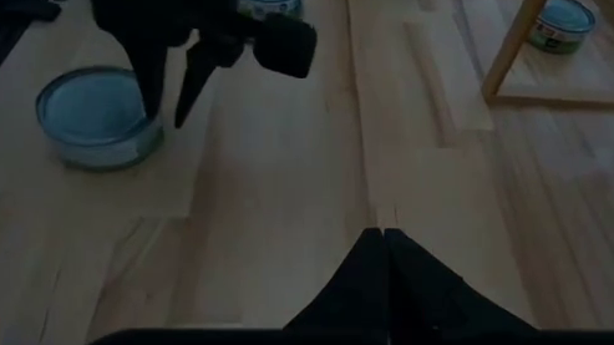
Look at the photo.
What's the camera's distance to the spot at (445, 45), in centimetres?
47 centimetres

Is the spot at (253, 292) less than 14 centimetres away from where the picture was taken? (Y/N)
N

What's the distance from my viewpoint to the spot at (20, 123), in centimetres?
36 centimetres

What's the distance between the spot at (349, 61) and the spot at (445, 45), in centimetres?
13 centimetres

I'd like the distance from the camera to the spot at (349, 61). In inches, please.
17 inches

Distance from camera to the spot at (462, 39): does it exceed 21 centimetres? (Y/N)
Y

